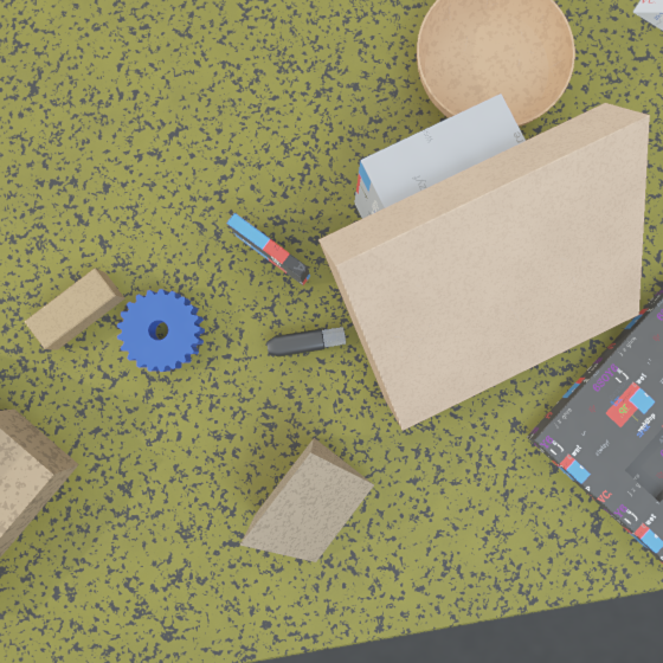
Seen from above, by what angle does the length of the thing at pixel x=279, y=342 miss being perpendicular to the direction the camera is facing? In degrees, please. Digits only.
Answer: 9
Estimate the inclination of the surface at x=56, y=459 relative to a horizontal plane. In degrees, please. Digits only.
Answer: 90
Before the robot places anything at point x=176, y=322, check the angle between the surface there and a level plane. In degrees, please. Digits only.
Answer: 0
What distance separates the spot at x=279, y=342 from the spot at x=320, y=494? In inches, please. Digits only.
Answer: 4
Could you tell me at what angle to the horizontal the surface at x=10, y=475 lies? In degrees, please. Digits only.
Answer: 0
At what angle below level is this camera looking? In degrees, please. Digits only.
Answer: 86
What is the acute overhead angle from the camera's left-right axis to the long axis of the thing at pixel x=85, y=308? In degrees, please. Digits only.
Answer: 38
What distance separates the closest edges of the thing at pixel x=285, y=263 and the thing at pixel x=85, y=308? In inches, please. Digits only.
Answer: 4
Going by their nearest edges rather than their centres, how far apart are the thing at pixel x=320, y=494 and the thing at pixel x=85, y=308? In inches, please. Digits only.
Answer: 7
